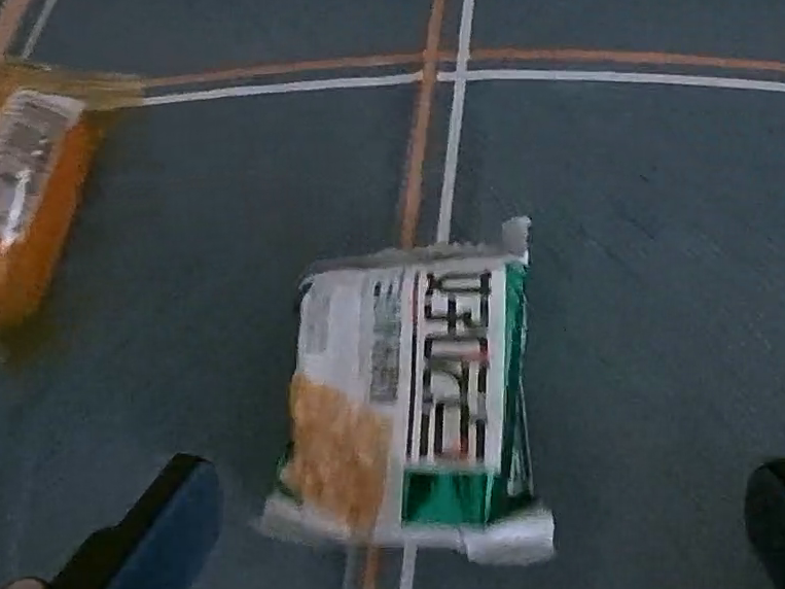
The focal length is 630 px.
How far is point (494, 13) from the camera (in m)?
0.185
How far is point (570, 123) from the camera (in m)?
0.170
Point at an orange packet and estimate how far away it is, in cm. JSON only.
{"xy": [12, 165], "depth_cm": 15.7}
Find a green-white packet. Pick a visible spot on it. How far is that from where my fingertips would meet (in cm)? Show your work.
Where the fingertips would meet: at (483, 448), depth ~ 12.9 cm
Green-white packet: at (406, 341), depth ~ 13.2 cm
Ahead = object depth - fingertip depth = 13.2 - 12.9 = 0.3 cm
Right of the fingertips ~ -1.6 cm
Down from the fingertips ~ -2.2 cm
Total distance = sqrt(ahead**2 + right**2 + down**2) = sqrt(0.3**2 + (-1.6)**2 + (-2.2)**2) = 2.7 cm
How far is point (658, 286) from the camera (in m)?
0.154
